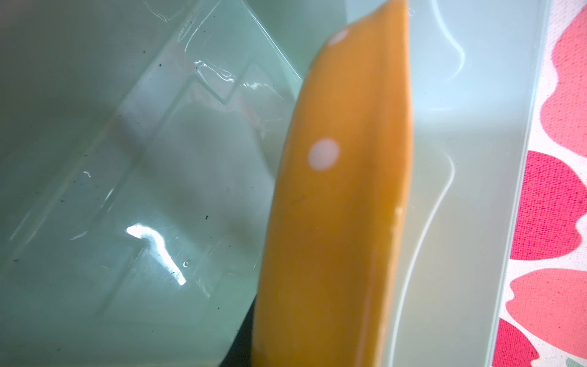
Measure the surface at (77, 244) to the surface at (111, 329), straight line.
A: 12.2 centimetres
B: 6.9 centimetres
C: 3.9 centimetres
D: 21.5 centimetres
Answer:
B
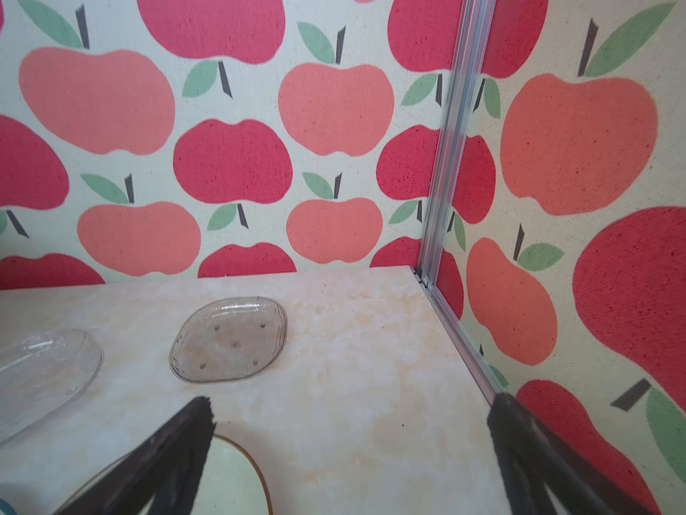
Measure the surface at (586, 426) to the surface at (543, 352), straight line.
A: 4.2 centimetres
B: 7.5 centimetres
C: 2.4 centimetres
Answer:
B
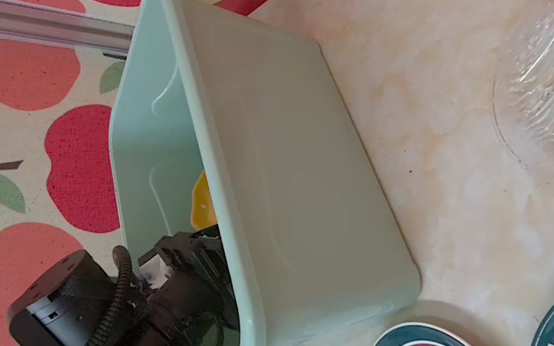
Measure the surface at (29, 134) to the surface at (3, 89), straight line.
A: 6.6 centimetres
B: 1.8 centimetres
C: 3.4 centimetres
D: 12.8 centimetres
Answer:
A
